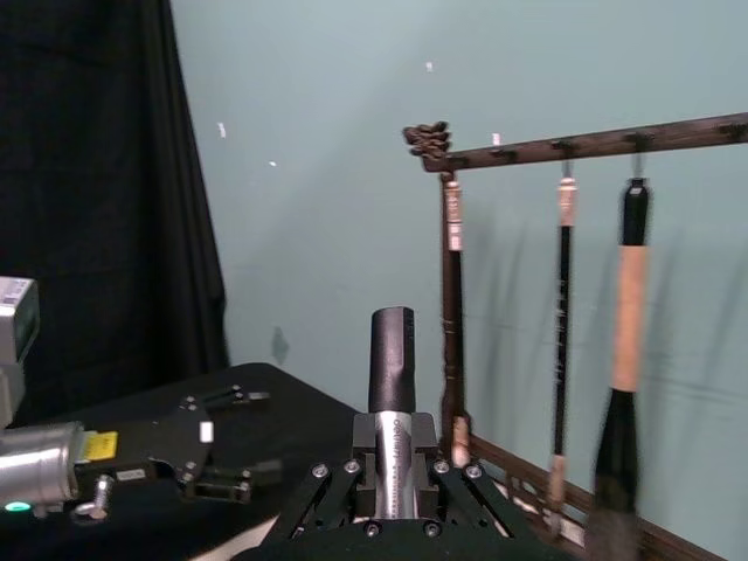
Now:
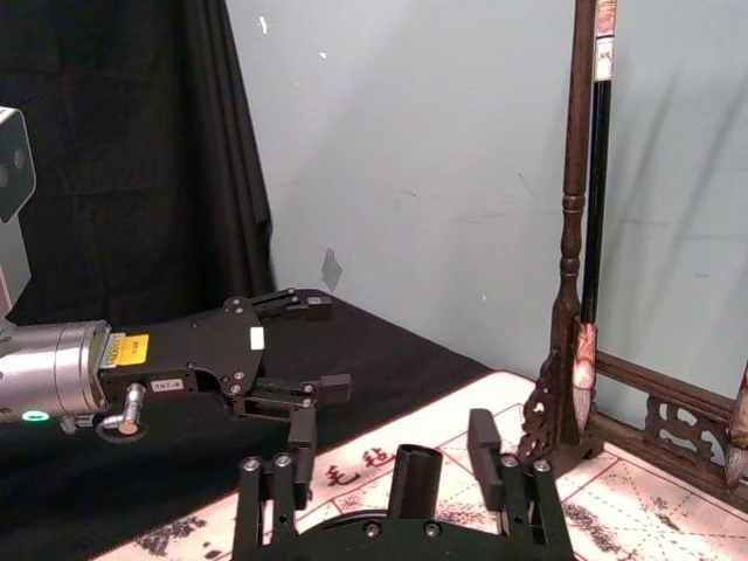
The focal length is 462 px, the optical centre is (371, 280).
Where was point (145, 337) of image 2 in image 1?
[114, 434]
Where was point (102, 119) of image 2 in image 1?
[68, 209]
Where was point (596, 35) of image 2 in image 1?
[448, 221]
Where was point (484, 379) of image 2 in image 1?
hidden
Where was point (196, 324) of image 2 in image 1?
[157, 421]
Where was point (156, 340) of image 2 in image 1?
[123, 437]
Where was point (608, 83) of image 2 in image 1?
[459, 252]
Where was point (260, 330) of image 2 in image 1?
[209, 424]
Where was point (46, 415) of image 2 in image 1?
[27, 505]
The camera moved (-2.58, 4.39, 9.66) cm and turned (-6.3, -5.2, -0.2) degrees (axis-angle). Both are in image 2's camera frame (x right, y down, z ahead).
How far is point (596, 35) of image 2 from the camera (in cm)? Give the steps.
Match in image 1: (448, 221)
Lens distortion: small
Corrected for the turn = (448, 221) rotated by (6.3, 5.2, 0.2) degrees = (494, 167)
Disparity in y = 167 - 35 = 132 px
Pixels from centre = 167 - 280 = -113 px
Depth = (focal length × move down - pixels from centre × move ahead) / disparity = (462 × 4.39 - (-113) × 9.66) / 132 = (2028.18 - (-1091.58)) / 132 = 3119.76 / 132 = 23.6 cm
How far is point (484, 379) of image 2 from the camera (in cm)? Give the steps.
Match in image 1: hidden, so can't triangulate
Depth by eye ≈ 48.3 cm
